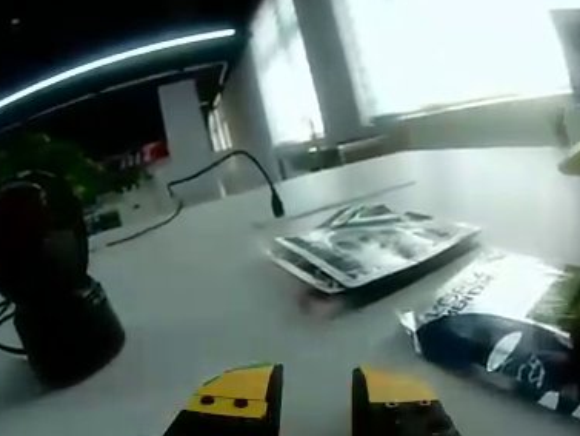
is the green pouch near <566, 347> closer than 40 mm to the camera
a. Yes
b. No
b

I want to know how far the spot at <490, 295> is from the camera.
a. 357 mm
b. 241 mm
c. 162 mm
c

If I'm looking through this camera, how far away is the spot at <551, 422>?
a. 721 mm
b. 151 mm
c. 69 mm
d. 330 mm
c

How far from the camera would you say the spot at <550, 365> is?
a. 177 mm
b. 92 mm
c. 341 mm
b

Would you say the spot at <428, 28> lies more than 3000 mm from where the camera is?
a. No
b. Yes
a

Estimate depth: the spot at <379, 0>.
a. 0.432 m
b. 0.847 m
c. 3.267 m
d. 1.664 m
d

